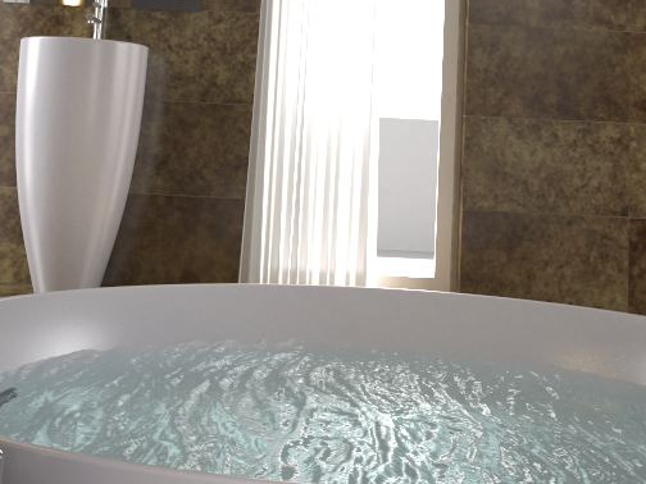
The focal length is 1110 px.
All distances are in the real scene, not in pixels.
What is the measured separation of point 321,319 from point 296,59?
1.56 metres

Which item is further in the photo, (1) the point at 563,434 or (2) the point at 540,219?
(2) the point at 540,219

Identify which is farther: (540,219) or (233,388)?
(540,219)

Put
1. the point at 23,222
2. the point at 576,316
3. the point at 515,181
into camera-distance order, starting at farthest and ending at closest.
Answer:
the point at 515,181 → the point at 23,222 → the point at 576,316

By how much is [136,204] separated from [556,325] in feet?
6.62

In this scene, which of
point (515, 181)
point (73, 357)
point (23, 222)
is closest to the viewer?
point (73, 357)

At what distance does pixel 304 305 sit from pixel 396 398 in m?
0.67

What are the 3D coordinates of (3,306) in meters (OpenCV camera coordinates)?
(-0.68, 0.13, 2.47)

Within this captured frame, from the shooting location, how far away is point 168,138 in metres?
4.29

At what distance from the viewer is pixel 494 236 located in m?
4.31

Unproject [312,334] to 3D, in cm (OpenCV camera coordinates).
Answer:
(-3, 22, 290)

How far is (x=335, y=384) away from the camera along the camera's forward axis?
2.43 metres

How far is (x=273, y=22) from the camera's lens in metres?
4.24

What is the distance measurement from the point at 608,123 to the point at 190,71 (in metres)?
1.63

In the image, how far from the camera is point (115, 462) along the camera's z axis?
4.30 feet

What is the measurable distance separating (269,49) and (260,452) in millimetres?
2577

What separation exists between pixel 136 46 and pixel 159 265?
34.0 inches

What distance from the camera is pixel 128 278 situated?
4339 millimetres

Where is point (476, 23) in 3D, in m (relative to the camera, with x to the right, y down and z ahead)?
(0.60, -0.84, 4.24)

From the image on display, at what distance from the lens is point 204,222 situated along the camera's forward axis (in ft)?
14.2

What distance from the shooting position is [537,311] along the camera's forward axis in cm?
284

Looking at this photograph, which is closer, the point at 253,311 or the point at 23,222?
the point at 253,311

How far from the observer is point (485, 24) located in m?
4.24
